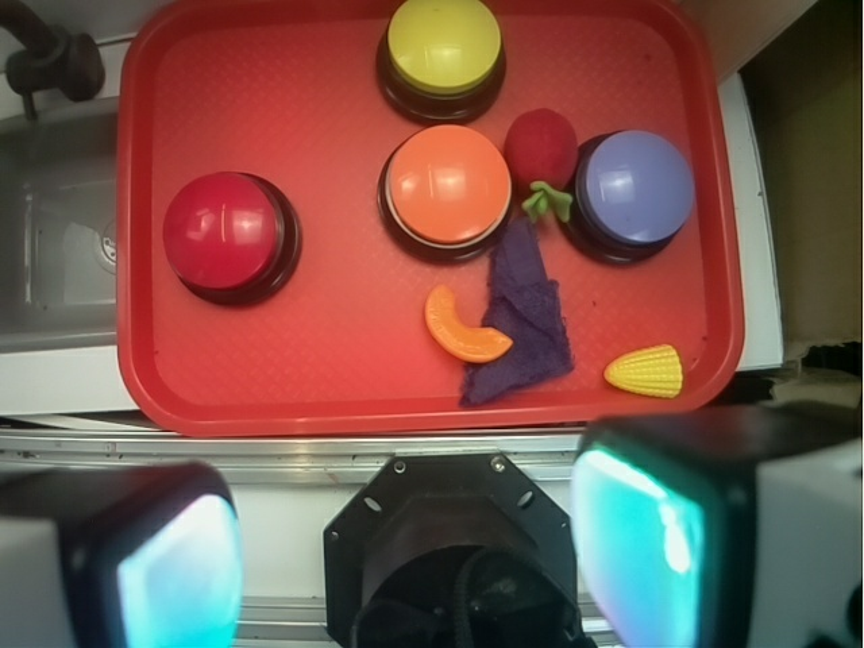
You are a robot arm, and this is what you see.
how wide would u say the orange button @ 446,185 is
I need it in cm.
I'd say 7.6cm.
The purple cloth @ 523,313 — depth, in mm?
Roughly 275mm from the viewpoint.
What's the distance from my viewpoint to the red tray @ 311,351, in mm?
I'd estimate 293mm.
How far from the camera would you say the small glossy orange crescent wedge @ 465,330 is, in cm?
Roughly 27.7cm.
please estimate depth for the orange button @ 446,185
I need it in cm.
Around 26.2cm.
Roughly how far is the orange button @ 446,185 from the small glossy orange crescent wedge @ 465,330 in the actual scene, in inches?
Roughly 3.4in.
